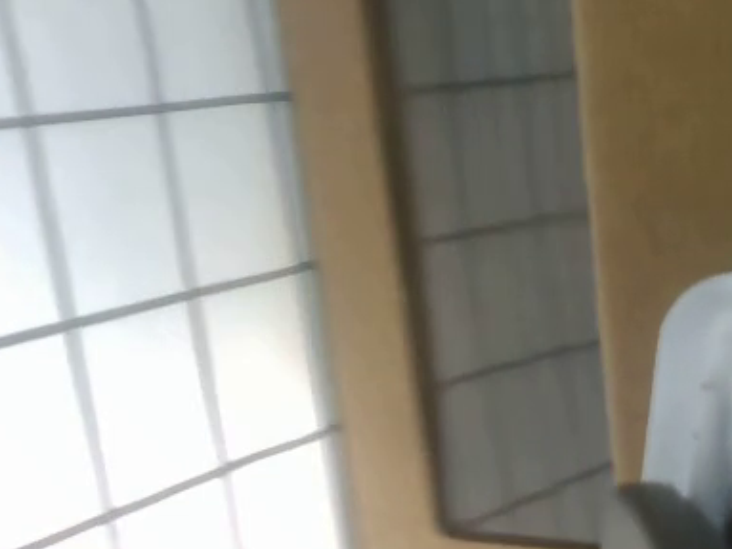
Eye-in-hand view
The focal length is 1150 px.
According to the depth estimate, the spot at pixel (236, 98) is 33.2 cm from the camera.
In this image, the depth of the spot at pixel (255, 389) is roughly 32.6 cm.
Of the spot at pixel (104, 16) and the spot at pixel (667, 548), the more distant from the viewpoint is the spot at pixel (104, 16).
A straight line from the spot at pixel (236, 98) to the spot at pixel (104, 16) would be 4.8 cm long.
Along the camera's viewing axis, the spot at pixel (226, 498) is 31.6 cm out.
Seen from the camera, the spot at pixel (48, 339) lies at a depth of 27.9 cm.
